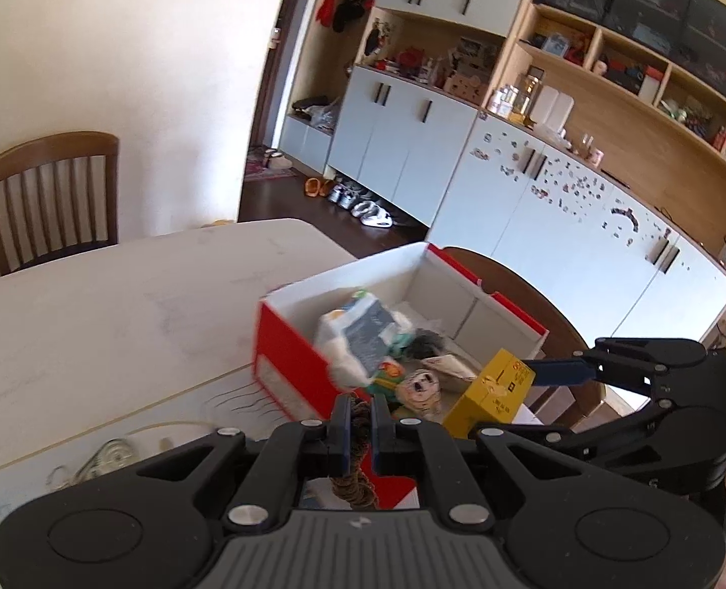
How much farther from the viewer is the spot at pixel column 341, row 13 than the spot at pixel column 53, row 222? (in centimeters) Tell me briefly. About 156.3 centimeters further away.
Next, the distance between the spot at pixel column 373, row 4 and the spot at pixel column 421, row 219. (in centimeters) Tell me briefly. Around 154.9 centimeters.
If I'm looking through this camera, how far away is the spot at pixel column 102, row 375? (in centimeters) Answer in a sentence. It's 32.2 centimeters away.
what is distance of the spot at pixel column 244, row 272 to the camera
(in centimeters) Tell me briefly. Roughly 52.6 centimeters from the viewpoint.
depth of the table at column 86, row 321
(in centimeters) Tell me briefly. Somewhere near 36.4 centimeters.
